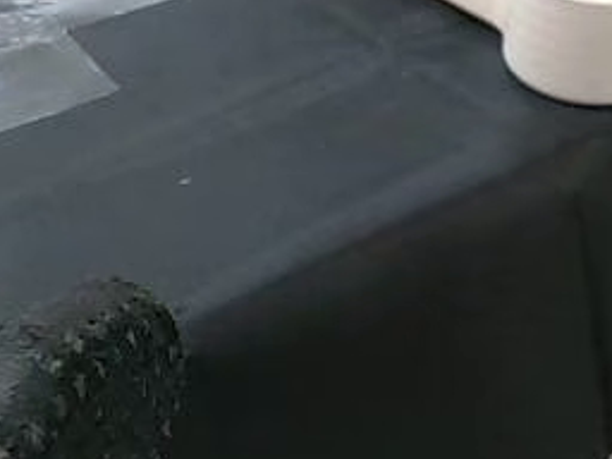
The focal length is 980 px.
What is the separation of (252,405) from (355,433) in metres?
0.03

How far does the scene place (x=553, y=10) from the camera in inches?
9.77

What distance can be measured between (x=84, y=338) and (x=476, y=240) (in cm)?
16.6

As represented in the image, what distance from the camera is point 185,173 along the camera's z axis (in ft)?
0.87

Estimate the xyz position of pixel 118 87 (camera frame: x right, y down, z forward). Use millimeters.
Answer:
(-55, -42, 298)

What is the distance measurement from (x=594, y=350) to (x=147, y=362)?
0.668 feet

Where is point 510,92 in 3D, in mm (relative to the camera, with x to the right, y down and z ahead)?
(59, -40, 278)

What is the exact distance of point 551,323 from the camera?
259mm

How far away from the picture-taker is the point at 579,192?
249 mm

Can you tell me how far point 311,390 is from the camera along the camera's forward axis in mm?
227

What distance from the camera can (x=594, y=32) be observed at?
0.25 metres

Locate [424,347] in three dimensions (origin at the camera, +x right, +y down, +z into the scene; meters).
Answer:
(0.030, 0.029, 0.240)

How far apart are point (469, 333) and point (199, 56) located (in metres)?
0.12

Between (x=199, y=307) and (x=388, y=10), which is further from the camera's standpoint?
(x=388, y=10)

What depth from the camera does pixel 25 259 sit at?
0.807 feet

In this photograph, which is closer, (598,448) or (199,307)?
(199,307)

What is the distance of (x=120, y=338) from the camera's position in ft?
0.29

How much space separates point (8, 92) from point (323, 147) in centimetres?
10.0

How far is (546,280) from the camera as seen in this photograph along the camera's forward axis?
0.25 m

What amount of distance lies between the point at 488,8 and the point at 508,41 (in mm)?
26
